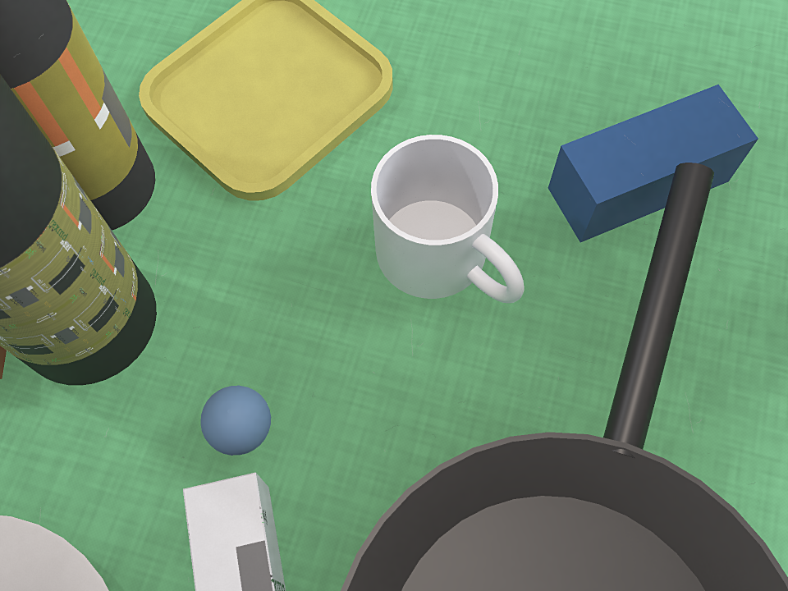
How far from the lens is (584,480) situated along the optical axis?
0.45 m

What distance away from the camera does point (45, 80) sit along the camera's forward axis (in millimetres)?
411

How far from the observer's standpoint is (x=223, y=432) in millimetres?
450

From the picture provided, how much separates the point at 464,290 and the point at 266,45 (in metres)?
0.24

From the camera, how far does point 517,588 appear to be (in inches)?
17.54

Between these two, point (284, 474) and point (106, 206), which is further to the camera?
point (106, 206)

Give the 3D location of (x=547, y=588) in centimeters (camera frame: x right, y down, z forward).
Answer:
(8.4, 16.1, 44.5)

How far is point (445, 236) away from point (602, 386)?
0.14 meters

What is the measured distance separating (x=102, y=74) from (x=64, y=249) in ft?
0.42

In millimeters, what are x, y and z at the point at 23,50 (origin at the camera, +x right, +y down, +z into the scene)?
(-177, -117, 389)

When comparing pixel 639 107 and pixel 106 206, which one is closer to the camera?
pixel 106 206

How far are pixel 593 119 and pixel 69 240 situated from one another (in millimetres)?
360

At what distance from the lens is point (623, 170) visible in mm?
495

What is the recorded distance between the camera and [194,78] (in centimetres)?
58.6

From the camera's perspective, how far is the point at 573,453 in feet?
1.45

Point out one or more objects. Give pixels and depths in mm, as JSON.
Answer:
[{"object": "mug", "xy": [438, 208], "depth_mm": 540}, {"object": "block", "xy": [646, 160], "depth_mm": 498}]

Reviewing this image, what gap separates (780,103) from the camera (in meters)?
0.57

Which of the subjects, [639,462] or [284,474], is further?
[284,474]
